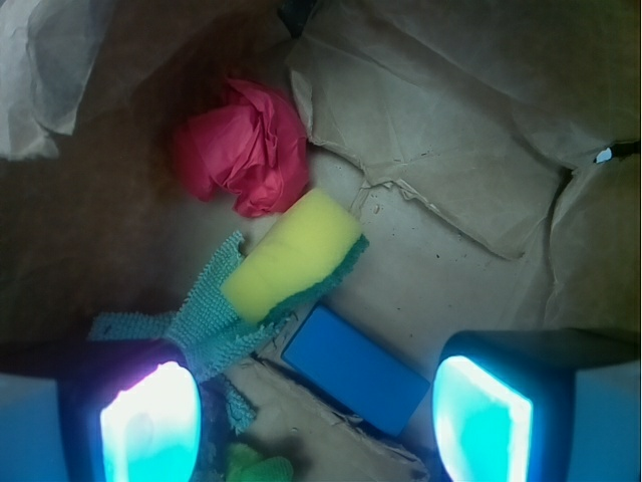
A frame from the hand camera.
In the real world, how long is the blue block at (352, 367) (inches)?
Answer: Around 2.4 inches long.
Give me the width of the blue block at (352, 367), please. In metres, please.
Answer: Maybe 0.029 metres.
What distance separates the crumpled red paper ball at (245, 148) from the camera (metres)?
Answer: 0.114 metres from the camera.
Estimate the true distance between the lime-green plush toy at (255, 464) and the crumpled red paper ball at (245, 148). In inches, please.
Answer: Just about 4.9 inches.
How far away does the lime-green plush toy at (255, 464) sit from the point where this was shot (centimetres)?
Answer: About 13.2 centimetres.
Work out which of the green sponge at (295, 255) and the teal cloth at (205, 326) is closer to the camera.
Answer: Pretty sure it's the green sponge.
